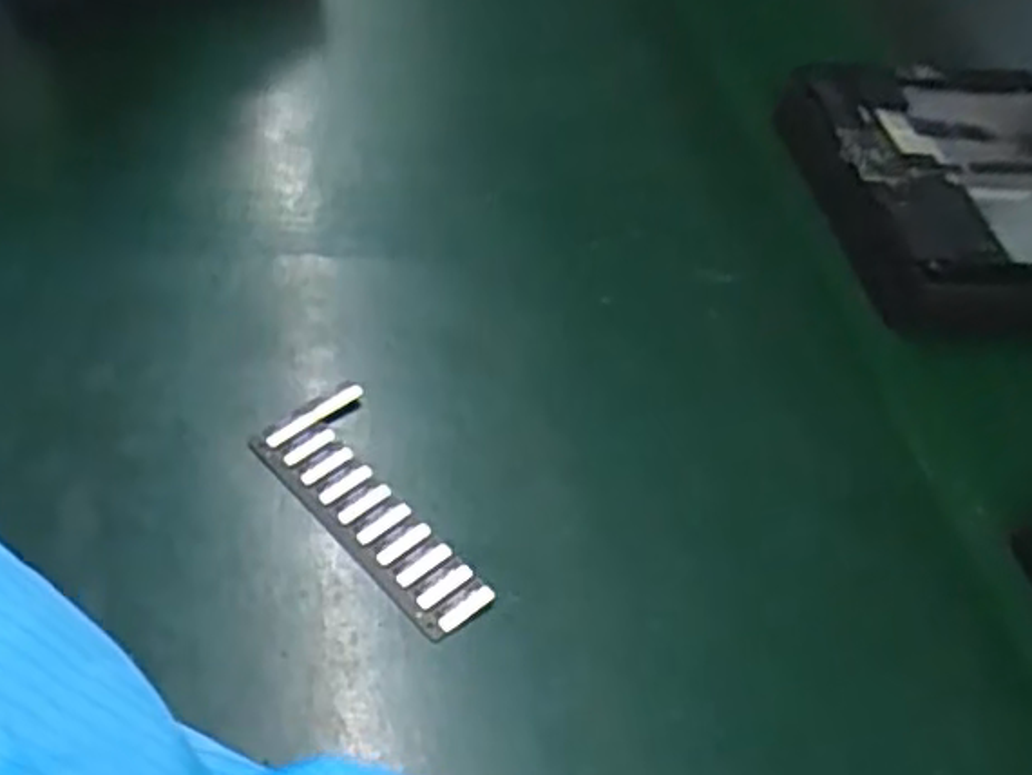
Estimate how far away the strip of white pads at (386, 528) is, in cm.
34.9
